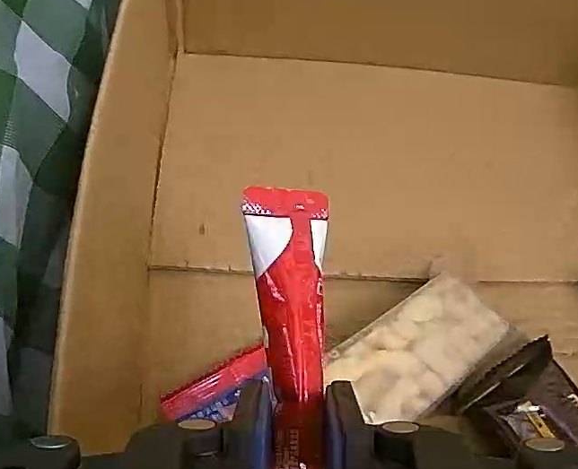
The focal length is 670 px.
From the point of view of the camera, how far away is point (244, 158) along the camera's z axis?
32.0 centimetres

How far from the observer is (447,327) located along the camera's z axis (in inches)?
10.08

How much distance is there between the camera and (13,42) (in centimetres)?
22.4

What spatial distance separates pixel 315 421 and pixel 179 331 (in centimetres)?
14.4

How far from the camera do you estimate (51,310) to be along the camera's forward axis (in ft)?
0.779

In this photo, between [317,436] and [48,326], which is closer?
[317,436]

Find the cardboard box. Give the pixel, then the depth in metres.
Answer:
(104, 209), 0.211 metres

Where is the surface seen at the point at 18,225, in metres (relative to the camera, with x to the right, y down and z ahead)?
(-0.092, -0.003, 0.215)

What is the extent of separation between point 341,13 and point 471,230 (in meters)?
0.128

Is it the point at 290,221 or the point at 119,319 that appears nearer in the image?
the point at 290,221

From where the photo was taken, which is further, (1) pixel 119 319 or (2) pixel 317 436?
(1) pixel 119 319

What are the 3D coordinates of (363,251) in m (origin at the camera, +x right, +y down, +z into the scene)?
(0.034, 0.008, 0.302)

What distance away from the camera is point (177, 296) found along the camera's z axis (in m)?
0.283

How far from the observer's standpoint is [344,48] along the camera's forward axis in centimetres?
34.9

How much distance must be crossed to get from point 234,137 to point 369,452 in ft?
0.796

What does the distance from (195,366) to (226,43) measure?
0.570ft

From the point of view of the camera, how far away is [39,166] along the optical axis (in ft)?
0.757

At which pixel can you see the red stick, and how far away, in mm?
(293, 317), 150 mm

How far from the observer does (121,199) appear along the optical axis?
23.4 cm
